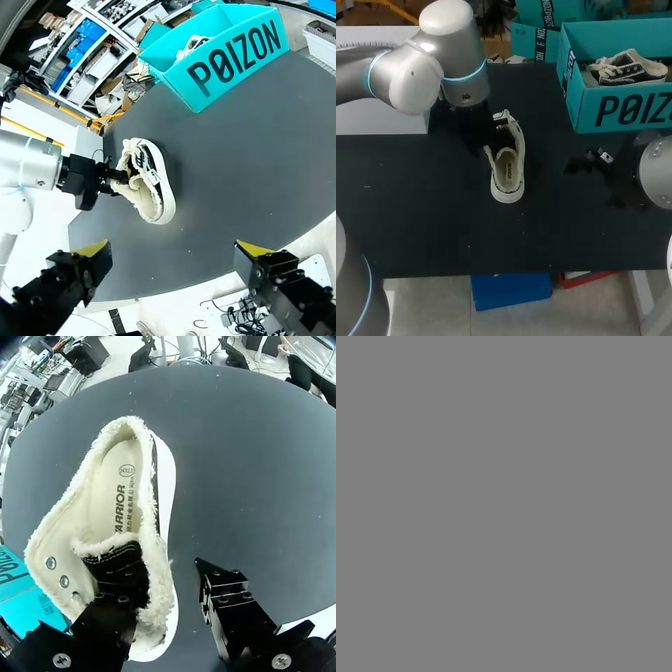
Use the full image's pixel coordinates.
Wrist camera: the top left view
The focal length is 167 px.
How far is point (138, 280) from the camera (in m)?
0.377
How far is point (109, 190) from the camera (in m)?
0.386
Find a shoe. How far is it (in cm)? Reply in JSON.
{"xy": [149, 188], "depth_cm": 36.1}
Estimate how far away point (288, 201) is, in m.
0.242
